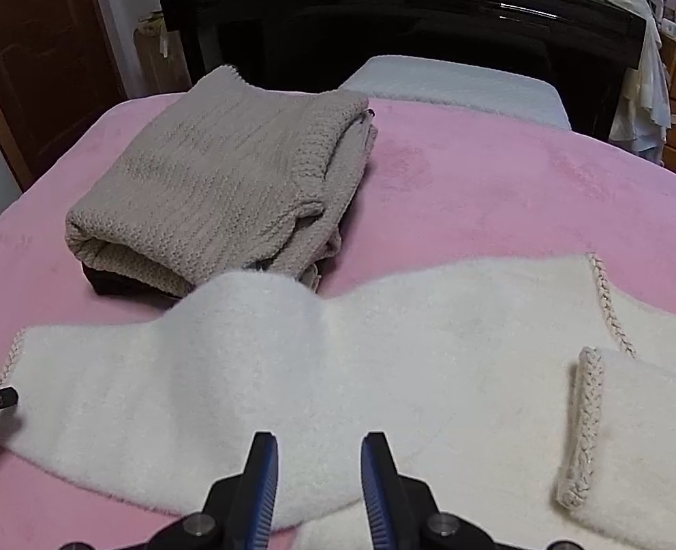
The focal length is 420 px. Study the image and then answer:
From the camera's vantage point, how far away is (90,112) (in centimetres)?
195.1

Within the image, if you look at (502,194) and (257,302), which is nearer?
(257,302)

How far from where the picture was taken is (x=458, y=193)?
1.518 ft

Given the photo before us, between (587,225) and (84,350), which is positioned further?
(587,225)

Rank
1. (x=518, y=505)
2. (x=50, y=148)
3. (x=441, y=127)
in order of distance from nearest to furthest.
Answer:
(x=518, y=505) < (x=441, y=127) < (x=50, y=148)

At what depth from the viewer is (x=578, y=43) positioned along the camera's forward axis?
86.0 centimetres

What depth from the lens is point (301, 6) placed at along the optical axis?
1.09m

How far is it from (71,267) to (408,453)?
0.45 m

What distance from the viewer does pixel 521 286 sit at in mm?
354

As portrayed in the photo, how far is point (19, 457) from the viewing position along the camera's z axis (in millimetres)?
273

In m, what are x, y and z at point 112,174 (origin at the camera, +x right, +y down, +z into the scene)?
(-0.230, -0.112, 0.380)

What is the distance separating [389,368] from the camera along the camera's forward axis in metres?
0.30

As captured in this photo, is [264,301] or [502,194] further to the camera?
[502,194]

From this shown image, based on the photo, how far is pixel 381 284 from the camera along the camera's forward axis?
0.36 metres

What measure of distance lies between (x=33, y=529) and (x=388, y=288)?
1.231 ft

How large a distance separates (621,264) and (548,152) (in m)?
0.21

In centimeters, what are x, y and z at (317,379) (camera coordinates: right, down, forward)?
(-1.4, 7.4, 29.1)

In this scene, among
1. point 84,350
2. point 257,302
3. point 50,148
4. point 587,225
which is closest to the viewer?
point 257,302

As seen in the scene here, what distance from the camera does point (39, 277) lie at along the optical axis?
440mm

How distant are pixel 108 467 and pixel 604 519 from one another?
378 mm

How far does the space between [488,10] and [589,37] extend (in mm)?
282

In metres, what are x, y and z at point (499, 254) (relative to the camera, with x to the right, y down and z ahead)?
(0.158, -0.023, 0.390)

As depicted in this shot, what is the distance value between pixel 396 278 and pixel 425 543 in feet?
0.98
